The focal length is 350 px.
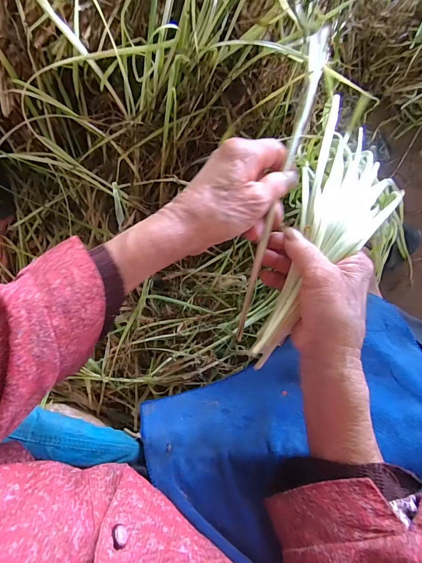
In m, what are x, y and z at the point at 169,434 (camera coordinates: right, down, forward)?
(-0.044, 0.163, 0.370)

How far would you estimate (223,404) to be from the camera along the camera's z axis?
1.388 feet

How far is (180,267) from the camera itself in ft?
1.851

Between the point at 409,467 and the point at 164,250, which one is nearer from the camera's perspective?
the point at 164,250

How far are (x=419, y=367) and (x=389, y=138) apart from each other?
48.8cm

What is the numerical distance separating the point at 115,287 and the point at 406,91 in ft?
2.199

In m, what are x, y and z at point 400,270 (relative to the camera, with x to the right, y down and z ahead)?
(0.346, -0.020, 0.634)

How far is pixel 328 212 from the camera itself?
282 mm

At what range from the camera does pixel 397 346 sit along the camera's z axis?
0.378 m

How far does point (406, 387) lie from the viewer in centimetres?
33.2

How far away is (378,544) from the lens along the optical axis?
217 millimetres

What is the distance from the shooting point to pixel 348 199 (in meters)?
0.291

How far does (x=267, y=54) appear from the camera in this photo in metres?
0.428

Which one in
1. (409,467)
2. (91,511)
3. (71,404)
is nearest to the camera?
(91,511)

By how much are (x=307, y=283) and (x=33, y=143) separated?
17.47 inches

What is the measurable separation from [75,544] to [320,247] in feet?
0.811

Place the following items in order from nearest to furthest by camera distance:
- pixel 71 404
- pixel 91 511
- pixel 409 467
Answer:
pixel 91 511 < pixel 409 467 < pixel 71 404

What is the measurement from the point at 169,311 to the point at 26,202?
287 millimetres

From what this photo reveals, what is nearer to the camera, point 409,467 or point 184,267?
point 409,467

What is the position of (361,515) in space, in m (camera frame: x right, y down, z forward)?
(0.097, 0.150, 0.224)

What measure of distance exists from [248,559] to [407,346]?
262mm

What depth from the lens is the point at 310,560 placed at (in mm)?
231
